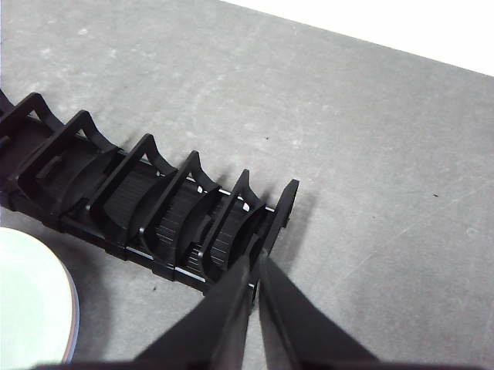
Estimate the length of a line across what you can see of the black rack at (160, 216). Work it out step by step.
Actual size ≈ 12.9 cm
Edge pixels: (111, 253), (151, 135)
Size in the image = √((151 - 111)² + (253 - 135)²) = 125 px
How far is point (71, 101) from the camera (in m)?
0.489
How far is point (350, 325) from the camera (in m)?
0.340
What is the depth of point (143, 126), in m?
0.471
